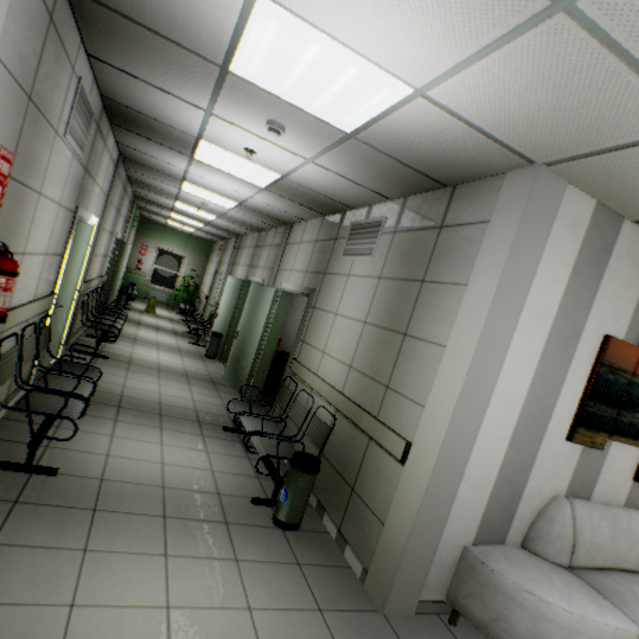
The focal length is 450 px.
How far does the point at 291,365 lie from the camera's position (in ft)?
20.2

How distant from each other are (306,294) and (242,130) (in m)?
2.70

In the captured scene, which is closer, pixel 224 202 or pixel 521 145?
pixel 521 145

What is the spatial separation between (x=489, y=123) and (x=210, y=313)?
1213 centimetres

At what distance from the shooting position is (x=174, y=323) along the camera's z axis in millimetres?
15230

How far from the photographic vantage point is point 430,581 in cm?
318

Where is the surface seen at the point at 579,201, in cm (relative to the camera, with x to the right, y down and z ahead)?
(186, -83, 317)

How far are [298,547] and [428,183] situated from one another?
3328 mm

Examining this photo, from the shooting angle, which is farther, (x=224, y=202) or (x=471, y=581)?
(x=224, y=202)

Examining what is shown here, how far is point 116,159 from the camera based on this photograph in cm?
724

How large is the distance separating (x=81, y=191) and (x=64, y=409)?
2683mm

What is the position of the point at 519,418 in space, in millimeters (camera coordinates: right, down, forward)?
(1519, 753, 3259)

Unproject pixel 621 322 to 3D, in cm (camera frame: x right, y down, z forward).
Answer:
(243, 3, 349)

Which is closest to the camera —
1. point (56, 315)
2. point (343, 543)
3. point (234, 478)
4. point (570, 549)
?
point (570, 549)

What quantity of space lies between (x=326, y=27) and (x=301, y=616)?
3.43m

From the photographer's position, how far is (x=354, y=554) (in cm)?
354

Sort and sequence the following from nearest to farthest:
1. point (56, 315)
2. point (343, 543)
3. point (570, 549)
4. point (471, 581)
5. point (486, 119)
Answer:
point (486, 119), point (471, 581), point (570, 549), point (343, 543), point (56, 315)

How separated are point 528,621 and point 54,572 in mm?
2963

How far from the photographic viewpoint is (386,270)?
4550 millimetres

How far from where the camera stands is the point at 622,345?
3431 millimetres

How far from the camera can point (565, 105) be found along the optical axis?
2.29 metres

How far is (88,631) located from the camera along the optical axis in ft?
7.26

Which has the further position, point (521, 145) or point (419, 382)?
point (419, 382)
